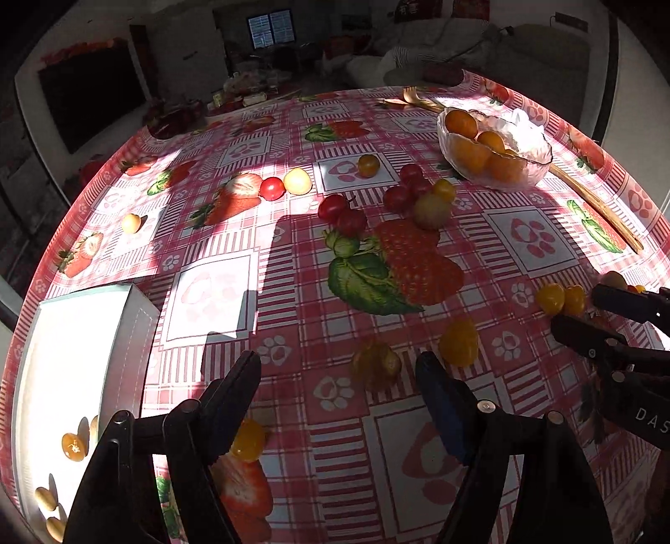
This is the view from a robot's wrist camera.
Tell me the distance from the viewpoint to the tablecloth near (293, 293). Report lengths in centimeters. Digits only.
15.5
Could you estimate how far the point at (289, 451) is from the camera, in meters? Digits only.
0.102
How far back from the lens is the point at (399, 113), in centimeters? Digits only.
33.8
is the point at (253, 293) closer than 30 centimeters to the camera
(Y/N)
Y.
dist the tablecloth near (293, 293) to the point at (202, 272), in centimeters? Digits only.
7.8
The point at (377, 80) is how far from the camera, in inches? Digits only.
50.2
